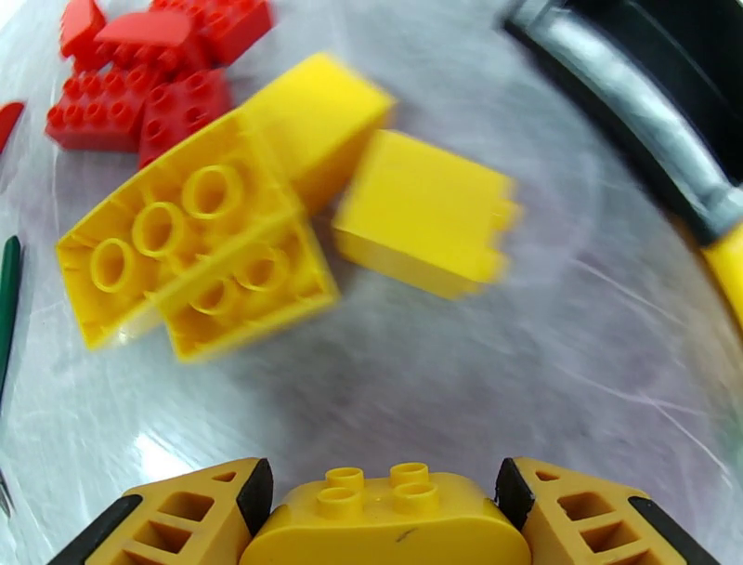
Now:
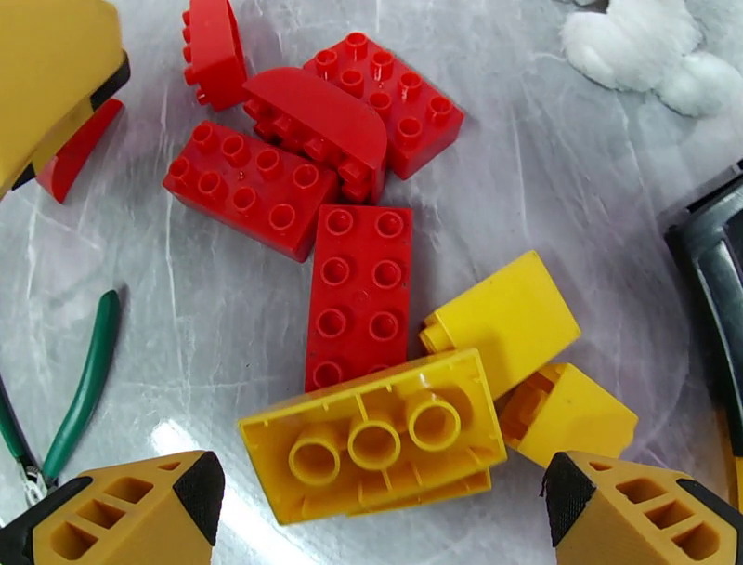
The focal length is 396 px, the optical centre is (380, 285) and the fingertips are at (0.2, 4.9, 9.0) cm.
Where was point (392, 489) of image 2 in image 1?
[182, 274]
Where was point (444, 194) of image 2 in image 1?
[269, 66]
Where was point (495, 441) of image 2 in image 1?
[274, 191]
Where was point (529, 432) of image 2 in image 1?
[354, 207]
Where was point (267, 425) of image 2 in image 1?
[75, 237]
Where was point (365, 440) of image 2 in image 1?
[154, 227]
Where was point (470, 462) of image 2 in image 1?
[257, 223]
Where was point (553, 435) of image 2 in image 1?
[386, 205]
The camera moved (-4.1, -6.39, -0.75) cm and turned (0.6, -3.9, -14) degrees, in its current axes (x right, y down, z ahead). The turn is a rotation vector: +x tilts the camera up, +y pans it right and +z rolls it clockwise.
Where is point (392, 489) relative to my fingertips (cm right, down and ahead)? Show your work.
Match in image 1: (182, 274)
Lens distortion: too large to triangulate
Depth by eye ~ 9.1 cm
Right of the camera ~ 0.3 cm
Down from the camera ~ 5.2 cm
Offset = (right, down, depth) - fingertips = (0.3, 5.2, 9.1) - (0.2, 4.9, 9.0) = (0.1, 0.3, 0.1) cm
Would closing now pinch that exact spot? yes
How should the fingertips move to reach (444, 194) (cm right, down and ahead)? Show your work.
Match in image 1: (269, 66)
Lens distortion: too large to triangulate
Depth by eye ~ 15.2 cm
Right of the camera = (x - centre x) * depth / focal length = (444 - 380) * 15.2 / 396 = 2.5 cm
Down from the camera = (y - centre y) * depth / focal length = (194 - 285) * 15.2 / 396 = -3.5 cm
Offset = (right, down, depth) - fingertips = (2.5, -3.5, 15.2) - (0.2, 4.9, 9.0) = (2.3, -8.4, 6.2) cm
Would closing now pinch that exact spot? no
